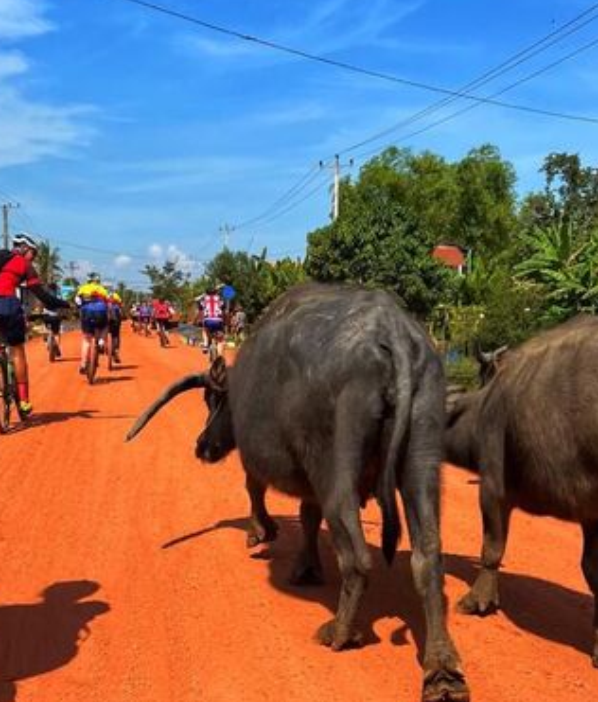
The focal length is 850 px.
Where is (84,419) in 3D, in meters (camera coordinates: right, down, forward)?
(-2.98, 0.95, 11.55)

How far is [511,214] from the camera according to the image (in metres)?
59.8

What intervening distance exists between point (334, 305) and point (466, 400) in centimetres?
179

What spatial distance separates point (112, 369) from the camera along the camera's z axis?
64.6ft

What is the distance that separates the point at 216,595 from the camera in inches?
197

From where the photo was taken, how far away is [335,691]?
3.82 meters

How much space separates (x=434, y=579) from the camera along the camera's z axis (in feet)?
13.1

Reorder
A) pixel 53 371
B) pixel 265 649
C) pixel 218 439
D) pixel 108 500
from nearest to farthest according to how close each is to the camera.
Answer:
pixel 265 649, pixel 218 439, pixel 108 500, pixel 53 371

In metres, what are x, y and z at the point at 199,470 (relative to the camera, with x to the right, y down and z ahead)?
(-1.01, 1.21, 8.48)

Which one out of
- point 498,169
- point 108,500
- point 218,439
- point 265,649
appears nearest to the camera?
point 265,649

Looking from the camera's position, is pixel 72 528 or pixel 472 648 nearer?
pixel 472 648

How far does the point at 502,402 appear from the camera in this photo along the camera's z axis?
4.96 metres

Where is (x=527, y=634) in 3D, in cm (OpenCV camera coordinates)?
(128, 160, 480)

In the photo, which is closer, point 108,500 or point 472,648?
point 472,648

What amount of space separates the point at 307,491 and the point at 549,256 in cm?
1808

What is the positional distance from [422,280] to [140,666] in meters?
28.0

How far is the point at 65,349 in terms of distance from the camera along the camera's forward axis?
1366 inches

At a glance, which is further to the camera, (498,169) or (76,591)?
(498,169)

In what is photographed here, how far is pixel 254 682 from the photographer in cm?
387

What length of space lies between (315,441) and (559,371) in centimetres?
132

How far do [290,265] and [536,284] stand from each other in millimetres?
23057

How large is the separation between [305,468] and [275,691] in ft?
3.91

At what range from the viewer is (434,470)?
13.8ft
